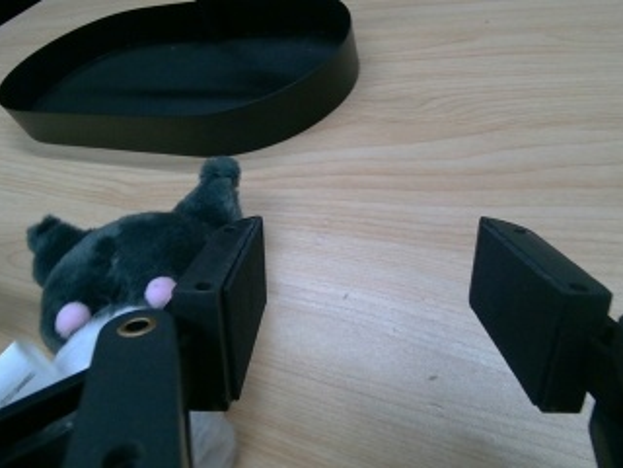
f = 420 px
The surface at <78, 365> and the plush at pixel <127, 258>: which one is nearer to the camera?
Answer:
The surface at <78, 365>.
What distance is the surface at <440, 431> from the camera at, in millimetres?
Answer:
Approximately 127 millimetres.
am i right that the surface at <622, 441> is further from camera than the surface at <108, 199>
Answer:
No.
